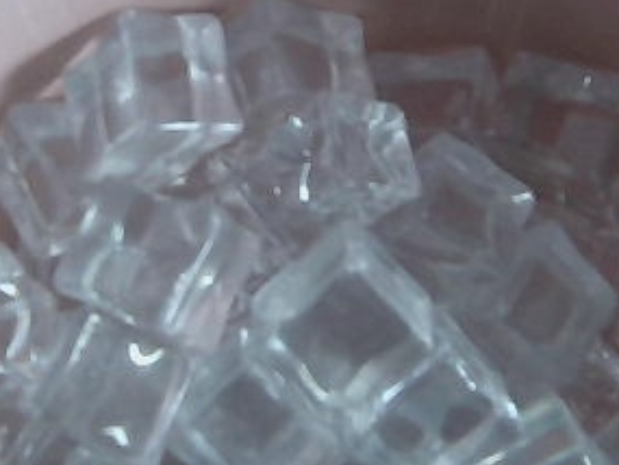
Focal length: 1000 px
<question>What distance is point (546, 429) from the camera at in cm? Round it.</question>
<answer>Around 18 centimeters.</answer>
<question>What distance is point (198, 440) from the camera at in cm? Round it.</question>
<answer>Around 18 centimeters.</answer>
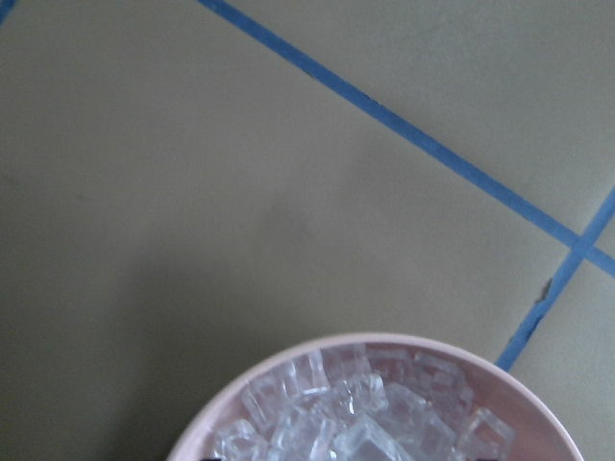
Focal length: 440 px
<question>What distance is point (535, 48) from the camera at in cm? Round it.</question>
<answer>Around 29 centimeters.</answer>
<question>What distance is point (421, 383) from the camera at in cm? Round it.</question>
<answer>Around 24 centimeters.</answer>
